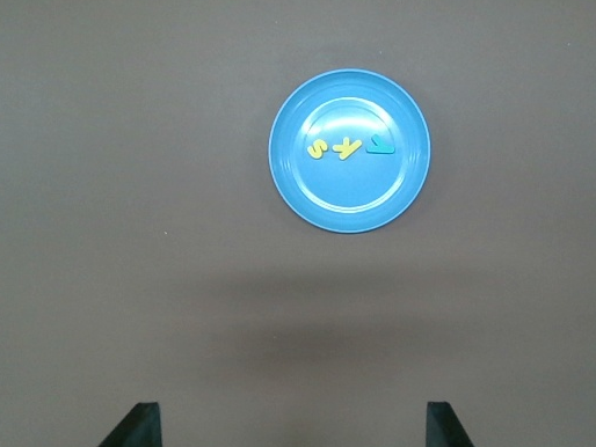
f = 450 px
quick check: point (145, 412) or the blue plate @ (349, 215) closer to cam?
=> point (145, 412)
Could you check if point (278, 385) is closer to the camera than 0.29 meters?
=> no
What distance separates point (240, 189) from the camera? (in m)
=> roughly 0.592 meters
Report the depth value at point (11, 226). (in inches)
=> roughly 24.5 inches
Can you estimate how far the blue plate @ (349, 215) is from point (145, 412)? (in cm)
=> roughly 45.1 centimeters
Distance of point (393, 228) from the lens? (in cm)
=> roughly 58.2 centimeters
